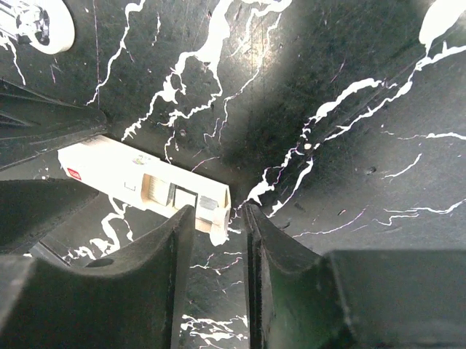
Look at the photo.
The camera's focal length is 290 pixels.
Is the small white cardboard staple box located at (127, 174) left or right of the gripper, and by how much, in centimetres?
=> Left: 4.9cm.
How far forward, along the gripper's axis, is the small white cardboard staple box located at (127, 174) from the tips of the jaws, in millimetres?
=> Around 18mm.
